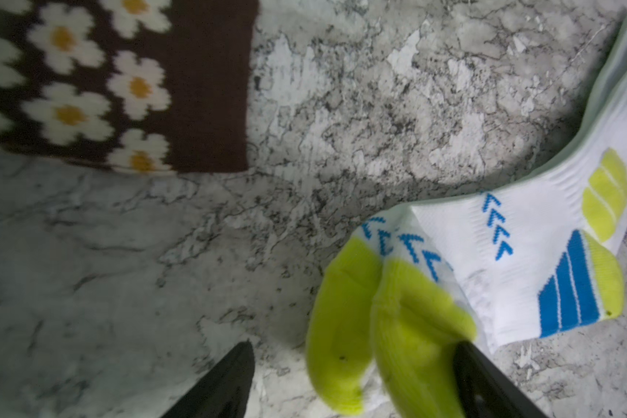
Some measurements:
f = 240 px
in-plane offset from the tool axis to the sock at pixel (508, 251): 93 mm to the right; 6 mm up.
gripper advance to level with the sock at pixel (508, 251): 56 mm.
